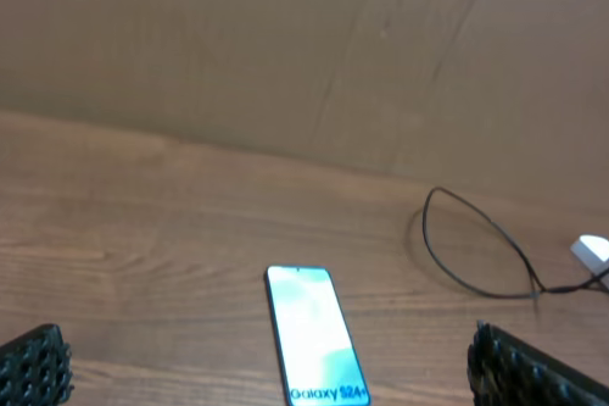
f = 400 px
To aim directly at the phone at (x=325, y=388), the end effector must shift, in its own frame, down.
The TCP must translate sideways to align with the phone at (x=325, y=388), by 6.0 cm right.
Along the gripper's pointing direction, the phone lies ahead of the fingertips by 16.9 cm.
